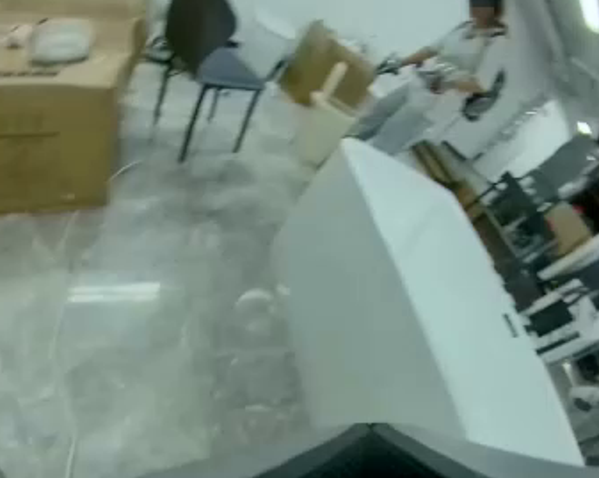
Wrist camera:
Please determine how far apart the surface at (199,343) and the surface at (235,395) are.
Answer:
Approximately 0.202m.
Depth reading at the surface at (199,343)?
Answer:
I'd say 0.843m.
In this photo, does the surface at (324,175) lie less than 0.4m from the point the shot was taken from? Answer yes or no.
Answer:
No.
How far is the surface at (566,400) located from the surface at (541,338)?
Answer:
Roughly 1.035m.
